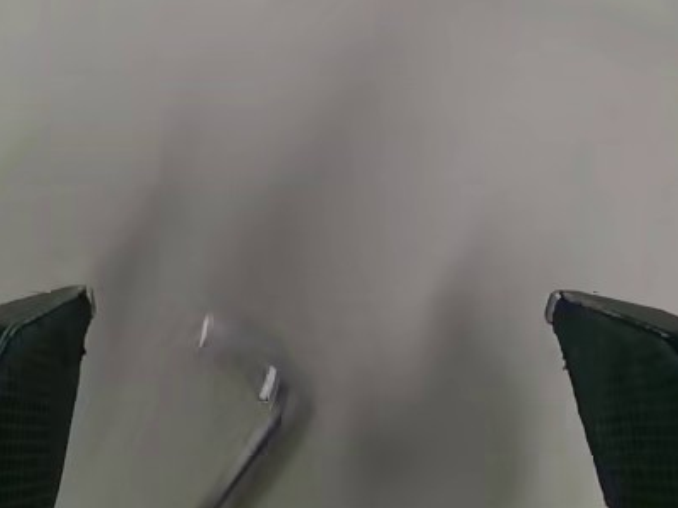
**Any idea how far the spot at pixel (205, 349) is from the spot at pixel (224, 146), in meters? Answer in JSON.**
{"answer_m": 0.059}

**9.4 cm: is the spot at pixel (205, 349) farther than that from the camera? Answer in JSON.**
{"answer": true}

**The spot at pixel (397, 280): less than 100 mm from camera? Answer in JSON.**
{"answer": false}

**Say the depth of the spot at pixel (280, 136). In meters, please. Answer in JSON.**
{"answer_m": 0.181}

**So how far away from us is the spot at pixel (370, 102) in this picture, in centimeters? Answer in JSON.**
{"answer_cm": 18.8}

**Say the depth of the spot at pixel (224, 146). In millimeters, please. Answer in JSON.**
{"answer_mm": 179}

